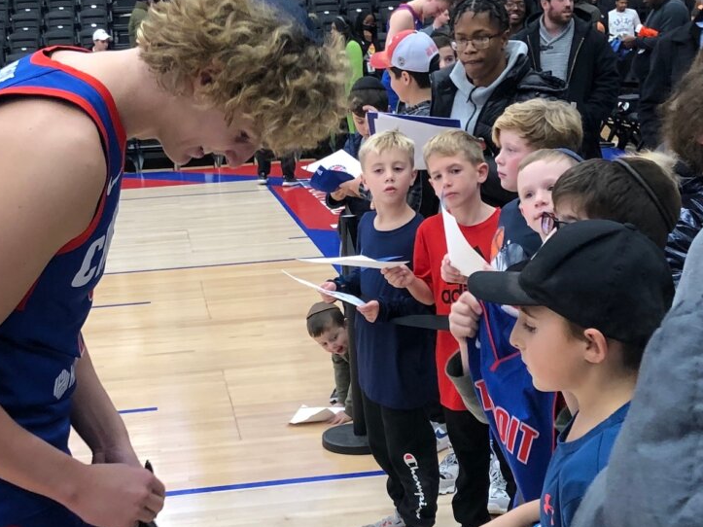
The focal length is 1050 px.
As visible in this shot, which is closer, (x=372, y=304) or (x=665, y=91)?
(x=372, y=304)

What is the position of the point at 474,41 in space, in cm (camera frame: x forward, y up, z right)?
(381, 80, 44)

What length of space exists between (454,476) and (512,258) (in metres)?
1.79

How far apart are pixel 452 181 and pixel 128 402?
2338 millimetres

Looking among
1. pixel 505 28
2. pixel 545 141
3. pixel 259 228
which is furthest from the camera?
pixel 259 228

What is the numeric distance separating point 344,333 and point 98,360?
1.80 metres

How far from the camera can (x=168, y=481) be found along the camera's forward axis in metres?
3.95

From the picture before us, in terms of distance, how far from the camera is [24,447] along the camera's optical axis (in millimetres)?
1311

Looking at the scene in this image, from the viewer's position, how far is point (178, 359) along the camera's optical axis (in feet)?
17.9

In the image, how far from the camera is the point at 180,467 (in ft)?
13.5

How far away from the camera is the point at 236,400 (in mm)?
4848

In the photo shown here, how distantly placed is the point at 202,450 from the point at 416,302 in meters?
1.42

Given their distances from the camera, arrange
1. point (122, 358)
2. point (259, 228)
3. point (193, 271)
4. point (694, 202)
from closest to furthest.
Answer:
point (694, 202)
point (122, 358)
point (193, 271)
point (259, 228)

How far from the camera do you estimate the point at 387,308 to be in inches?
129

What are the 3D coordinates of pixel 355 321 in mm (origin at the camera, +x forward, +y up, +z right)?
(3576, -197, 12)

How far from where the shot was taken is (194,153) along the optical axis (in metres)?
1.48

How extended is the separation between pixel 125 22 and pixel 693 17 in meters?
10.3

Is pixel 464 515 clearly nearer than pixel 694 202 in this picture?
No

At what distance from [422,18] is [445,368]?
472 cm

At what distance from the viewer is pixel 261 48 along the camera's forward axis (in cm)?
136

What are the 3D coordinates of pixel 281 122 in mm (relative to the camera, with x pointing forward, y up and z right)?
(1412, 191, -95)

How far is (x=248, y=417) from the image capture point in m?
4.63

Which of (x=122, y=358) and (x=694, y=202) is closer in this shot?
(x=694, y=202)
